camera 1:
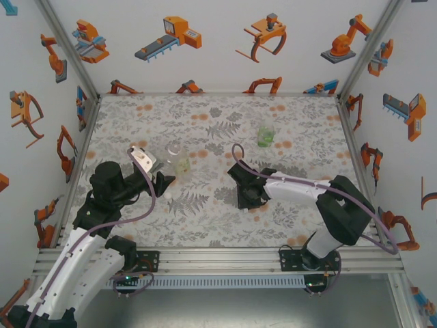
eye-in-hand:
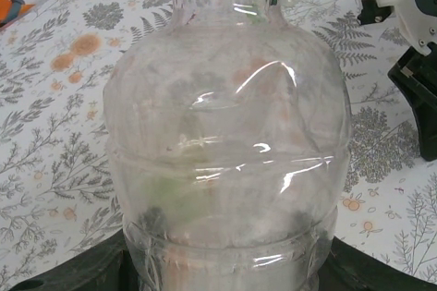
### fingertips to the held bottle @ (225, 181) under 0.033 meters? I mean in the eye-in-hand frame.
no

